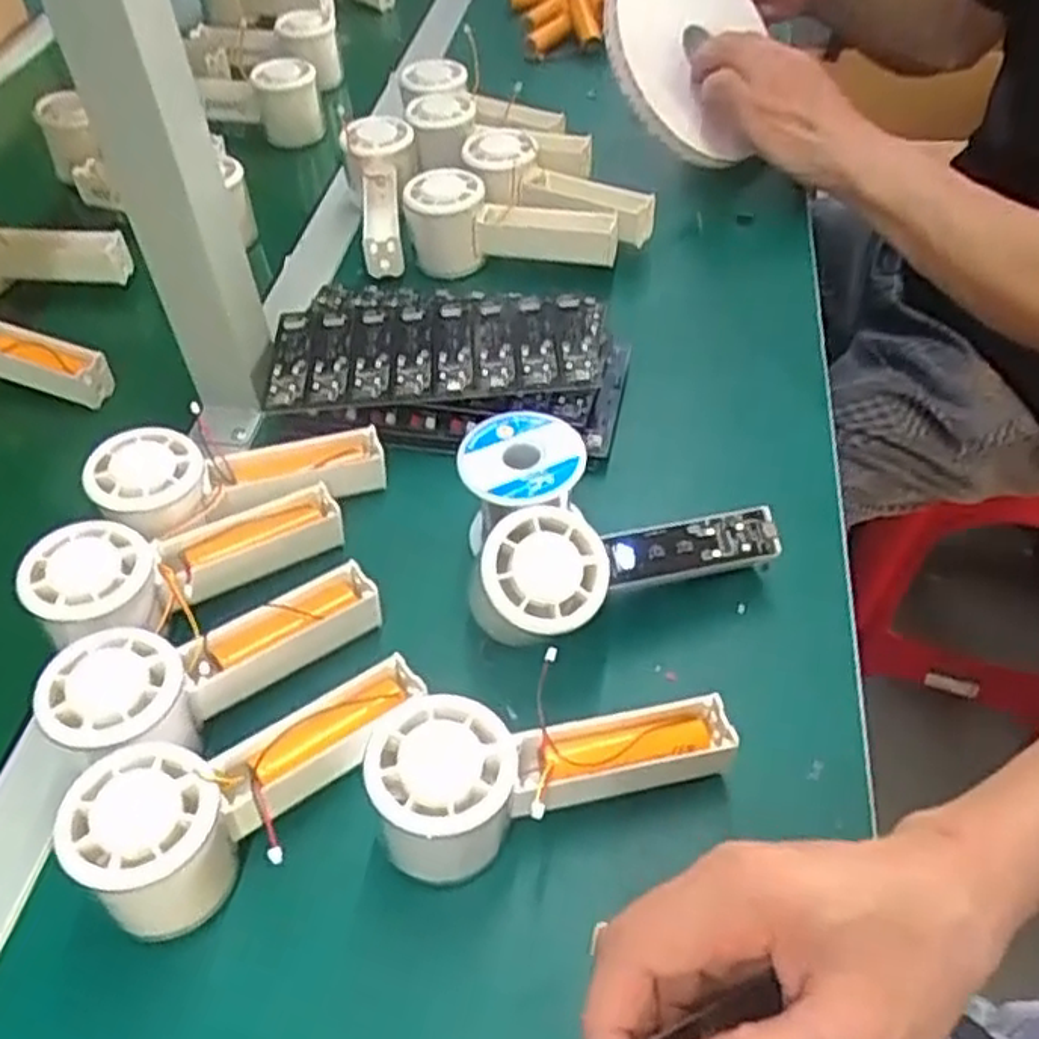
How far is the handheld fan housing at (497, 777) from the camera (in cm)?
37.3
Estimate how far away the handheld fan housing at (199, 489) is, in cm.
48.2
